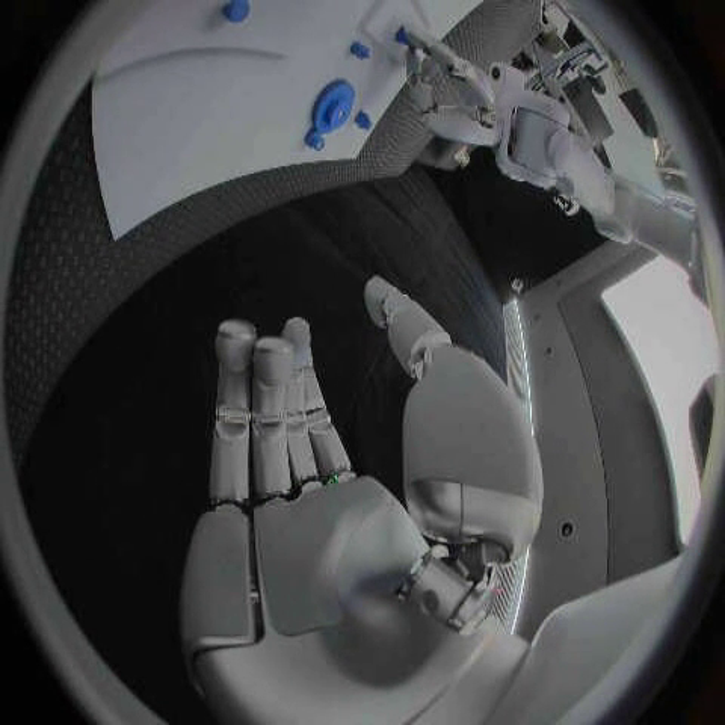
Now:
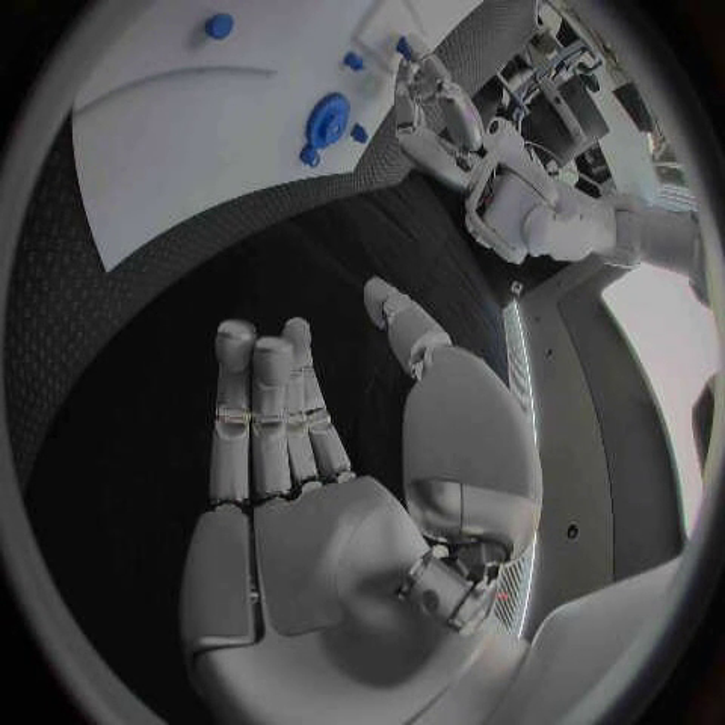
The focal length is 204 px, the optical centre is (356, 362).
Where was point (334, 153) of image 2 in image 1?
[338, 138]
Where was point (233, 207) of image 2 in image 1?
[238, 186]
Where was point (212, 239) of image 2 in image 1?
[217, 216]
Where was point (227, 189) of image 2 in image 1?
[234, 167]
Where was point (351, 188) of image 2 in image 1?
[354, 174]
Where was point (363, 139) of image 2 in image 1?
[367, 126]
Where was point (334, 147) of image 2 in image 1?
[338, 132]
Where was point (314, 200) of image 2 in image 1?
[317, 184]
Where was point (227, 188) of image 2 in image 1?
[234, 165]
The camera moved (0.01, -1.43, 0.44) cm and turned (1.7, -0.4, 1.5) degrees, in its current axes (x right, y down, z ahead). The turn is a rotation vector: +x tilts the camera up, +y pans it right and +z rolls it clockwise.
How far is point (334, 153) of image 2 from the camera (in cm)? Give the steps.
In image 1: (338, 138)
Lens distortion: too large to triangulate
Depth by eye ≈ 24.0 cm
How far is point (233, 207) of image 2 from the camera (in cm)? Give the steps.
In image 1: (238, 186)
Lens distortion: too large to triangulate
Depth by eye ≈ 18.1 cm
